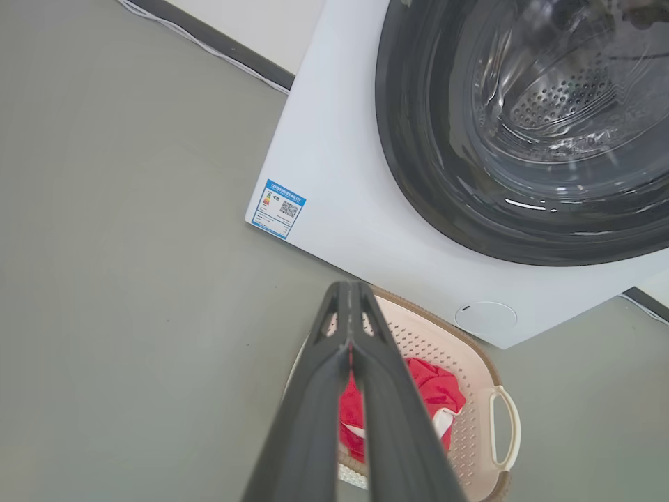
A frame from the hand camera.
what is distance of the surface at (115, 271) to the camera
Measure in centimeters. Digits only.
50.5

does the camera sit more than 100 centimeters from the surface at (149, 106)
No.

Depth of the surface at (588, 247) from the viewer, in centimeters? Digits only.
44.5

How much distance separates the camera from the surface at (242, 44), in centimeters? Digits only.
89.6

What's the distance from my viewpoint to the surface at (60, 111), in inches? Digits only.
24.6

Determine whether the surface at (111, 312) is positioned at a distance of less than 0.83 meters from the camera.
Yes.

